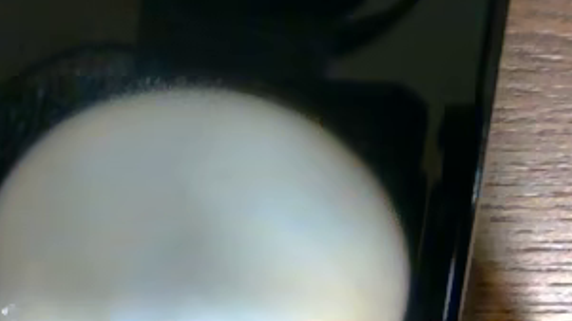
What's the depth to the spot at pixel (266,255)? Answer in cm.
About 8.3cm.
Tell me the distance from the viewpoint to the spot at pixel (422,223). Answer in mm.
It's 86mm away.
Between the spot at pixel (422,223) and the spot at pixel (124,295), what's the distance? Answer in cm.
Close to 4.2cm.
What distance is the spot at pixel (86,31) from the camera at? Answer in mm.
Its depth is about 72mm.
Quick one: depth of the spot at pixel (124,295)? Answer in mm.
The depth is 83mm.
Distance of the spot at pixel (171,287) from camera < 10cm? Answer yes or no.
yes
